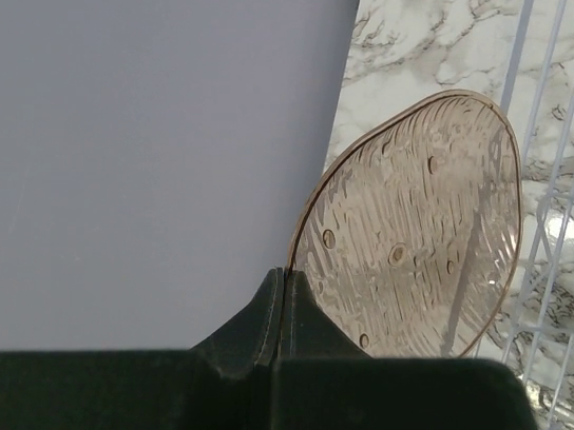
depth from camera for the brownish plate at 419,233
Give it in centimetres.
approx. 17.7 centimetres
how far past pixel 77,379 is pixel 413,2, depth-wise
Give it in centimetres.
approx. 38.8 centimetres
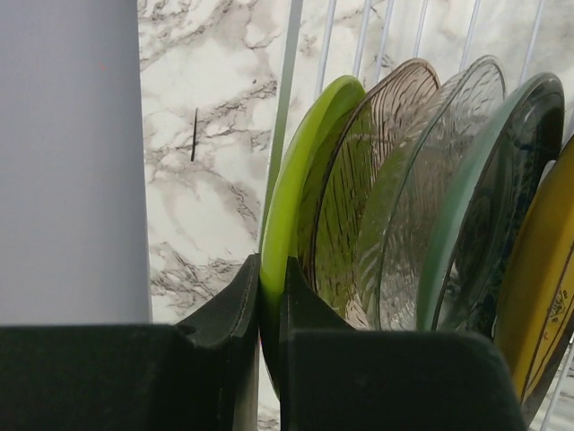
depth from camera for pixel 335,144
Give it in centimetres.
approx. 15.0 centimetres
